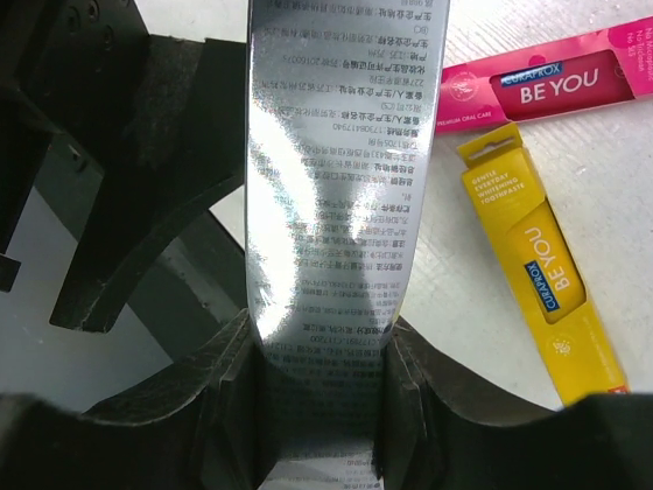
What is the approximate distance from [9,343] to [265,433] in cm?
53.8

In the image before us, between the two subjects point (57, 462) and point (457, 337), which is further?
point (457, 337)

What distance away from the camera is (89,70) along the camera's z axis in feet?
0.416

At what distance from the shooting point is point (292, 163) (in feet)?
0.340

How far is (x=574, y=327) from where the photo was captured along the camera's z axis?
263mm

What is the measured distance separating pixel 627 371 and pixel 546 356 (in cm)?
6.3

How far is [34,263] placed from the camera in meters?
0.483

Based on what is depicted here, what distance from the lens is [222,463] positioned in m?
0.081

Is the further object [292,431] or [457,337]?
[457,337]

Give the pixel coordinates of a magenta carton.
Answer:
(557, 79)

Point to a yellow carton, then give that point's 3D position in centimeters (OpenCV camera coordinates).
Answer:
[539,264], at (12.7, 1.1, 27.3)

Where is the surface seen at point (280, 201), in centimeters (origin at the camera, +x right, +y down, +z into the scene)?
(-1.1, -1.0, 10.5)

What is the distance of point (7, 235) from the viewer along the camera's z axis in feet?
0.421

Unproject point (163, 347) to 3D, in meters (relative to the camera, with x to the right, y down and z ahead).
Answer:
(-0.155, 0.097, 0.433)

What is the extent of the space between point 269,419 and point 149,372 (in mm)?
373

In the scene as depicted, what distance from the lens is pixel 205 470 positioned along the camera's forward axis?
0.069 metres

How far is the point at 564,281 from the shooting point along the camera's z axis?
10.69 inches

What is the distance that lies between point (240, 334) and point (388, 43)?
2.97 inches

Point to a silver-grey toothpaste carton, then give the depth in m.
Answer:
(348, 170), 0.104 m

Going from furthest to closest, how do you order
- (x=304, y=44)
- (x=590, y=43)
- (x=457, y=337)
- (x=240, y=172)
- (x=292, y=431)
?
(x=457, y=337)
(x=590, y=43)
(x=240, y=172)
(x=292, y=431)
(x=304, y=44)
